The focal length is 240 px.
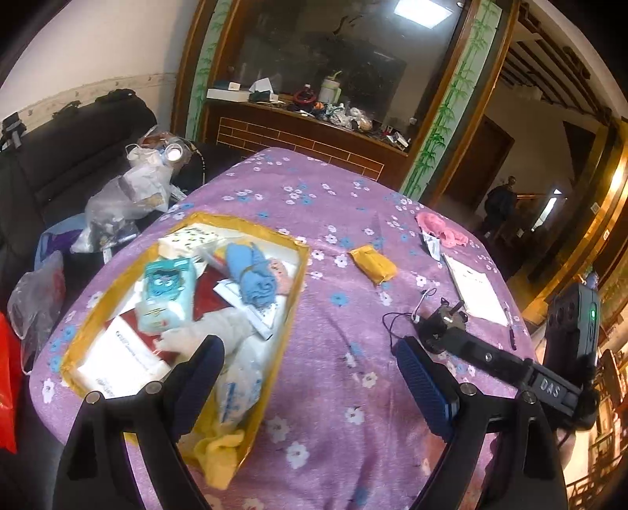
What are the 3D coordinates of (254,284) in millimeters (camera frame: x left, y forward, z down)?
(52, 221, 13)

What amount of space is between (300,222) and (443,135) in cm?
128.9

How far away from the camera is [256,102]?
42.06 inches

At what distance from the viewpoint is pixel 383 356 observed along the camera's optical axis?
0.290 m

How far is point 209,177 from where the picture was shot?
3.441 ft

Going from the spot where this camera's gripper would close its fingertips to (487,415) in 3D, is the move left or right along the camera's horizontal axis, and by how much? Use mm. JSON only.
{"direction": "right", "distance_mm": 58}

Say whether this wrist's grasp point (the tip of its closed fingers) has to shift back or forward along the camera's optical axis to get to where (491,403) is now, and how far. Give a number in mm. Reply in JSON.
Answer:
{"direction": "back", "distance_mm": 74}

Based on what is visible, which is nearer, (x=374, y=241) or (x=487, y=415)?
(x=487, y=415)

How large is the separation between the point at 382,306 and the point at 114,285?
1.189ft

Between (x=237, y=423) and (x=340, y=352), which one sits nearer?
(x=237, y=423)

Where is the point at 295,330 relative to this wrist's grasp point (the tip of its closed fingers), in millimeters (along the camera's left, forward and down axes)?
(18, 153, 38)

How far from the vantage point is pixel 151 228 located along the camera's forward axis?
31.4 centimetres

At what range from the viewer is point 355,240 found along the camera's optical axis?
471 millimetres

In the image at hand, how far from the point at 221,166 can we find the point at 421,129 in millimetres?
1087

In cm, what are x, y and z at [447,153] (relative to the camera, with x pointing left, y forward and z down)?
(-83.9, 117.5, -71.8)

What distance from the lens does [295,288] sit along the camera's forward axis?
28.6 cm

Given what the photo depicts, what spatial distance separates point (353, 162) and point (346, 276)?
40.79 inches

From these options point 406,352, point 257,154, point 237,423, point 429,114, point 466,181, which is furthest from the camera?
point 466,181

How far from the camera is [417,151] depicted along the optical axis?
3.695 feet

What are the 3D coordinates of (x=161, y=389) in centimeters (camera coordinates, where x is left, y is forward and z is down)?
(5.3, 6.6, 4.2)

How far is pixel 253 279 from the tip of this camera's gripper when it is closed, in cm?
11.1

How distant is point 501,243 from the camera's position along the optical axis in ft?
8.338

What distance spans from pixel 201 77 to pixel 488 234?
3.633 metres

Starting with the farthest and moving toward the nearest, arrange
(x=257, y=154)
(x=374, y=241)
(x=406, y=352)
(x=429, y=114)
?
(x=429, y=114)
(x=257, y=154)
(x=374, y=241)
(x=406, y=352)

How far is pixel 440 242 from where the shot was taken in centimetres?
59.8

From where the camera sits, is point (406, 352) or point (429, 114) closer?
point (406, 352)

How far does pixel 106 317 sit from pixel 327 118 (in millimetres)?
1275
